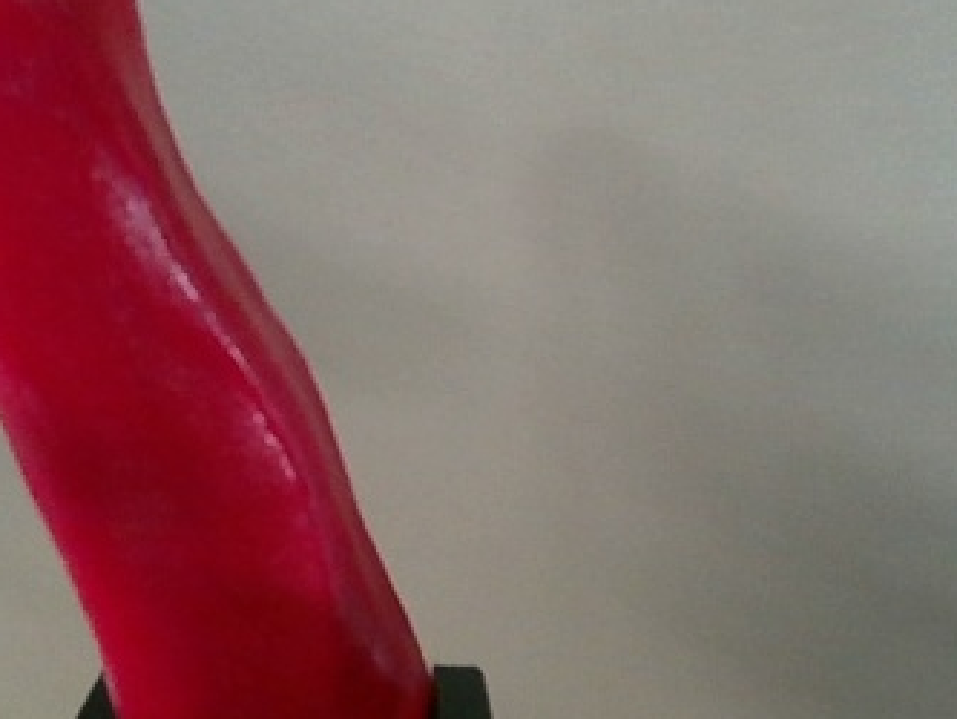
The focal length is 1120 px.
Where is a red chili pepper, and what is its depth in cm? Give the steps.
Pixel: (153, 392)
Endpoints: (9, 442), (286, 336)
Size in pixels = sqrt((286 - 9)**2 + (442 - 336)**2) = 297 px
Actual size ~ 3.0 cm
Distance = focal length * actual size / size in pixels = 1120 * 3.0 / 297 = 11.3 cm
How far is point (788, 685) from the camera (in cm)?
30.3
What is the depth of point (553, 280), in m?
0.293
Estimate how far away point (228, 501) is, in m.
0.115
